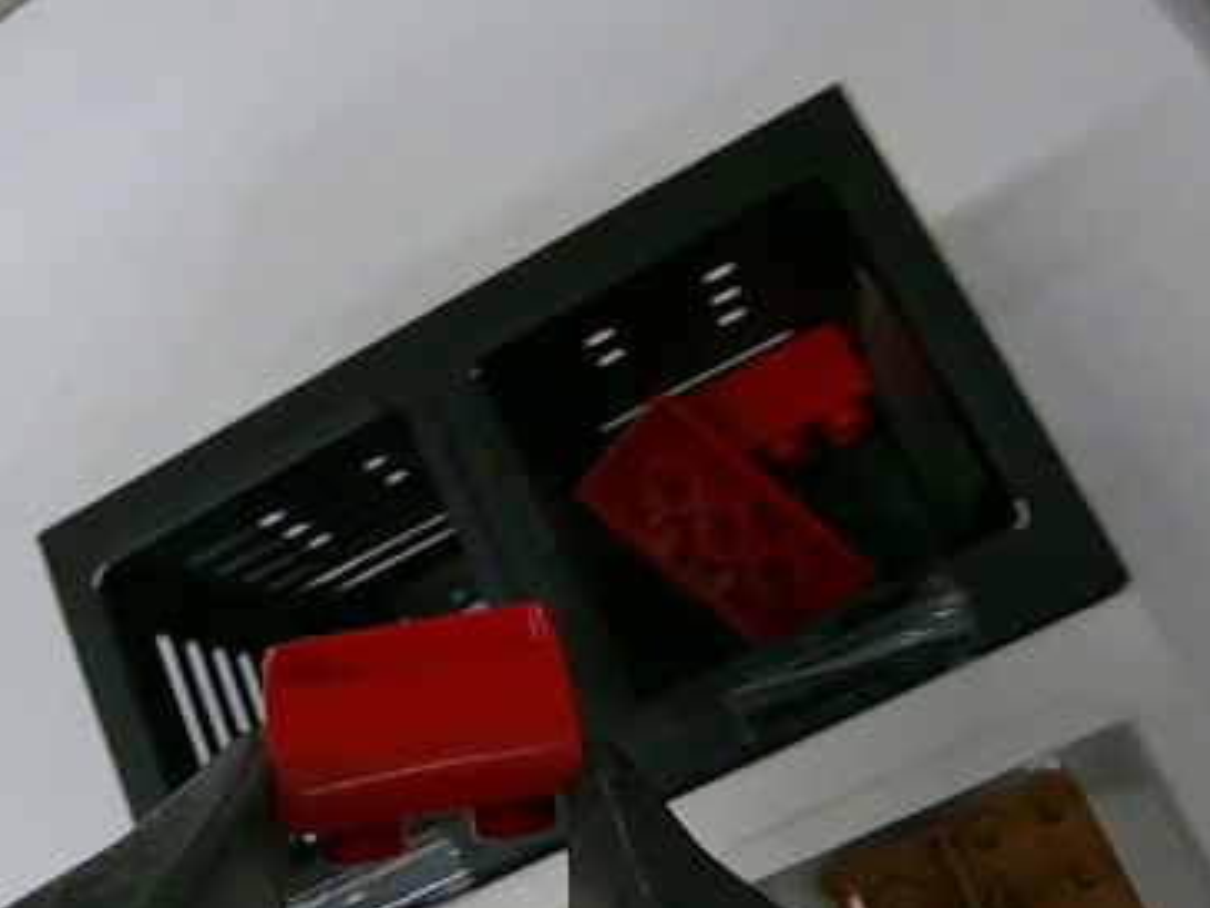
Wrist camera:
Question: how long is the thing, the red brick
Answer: About 3.2 centimetres

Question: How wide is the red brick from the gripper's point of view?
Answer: About 2.2 centimetres

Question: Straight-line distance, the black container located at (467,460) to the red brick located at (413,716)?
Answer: About 12.3 centimetres

